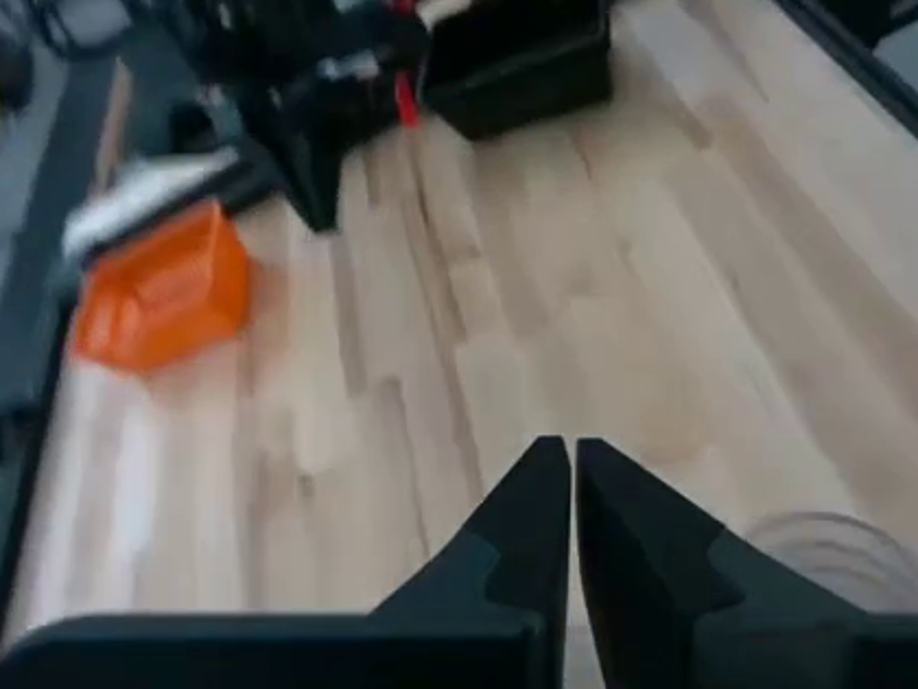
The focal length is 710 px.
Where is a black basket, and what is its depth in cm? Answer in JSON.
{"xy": [516, 71], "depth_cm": 52.6}
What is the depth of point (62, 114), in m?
3.538
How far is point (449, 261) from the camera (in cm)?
54.1
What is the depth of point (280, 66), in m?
0.392
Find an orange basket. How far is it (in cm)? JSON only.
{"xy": [147, 335], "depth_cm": 59.1}
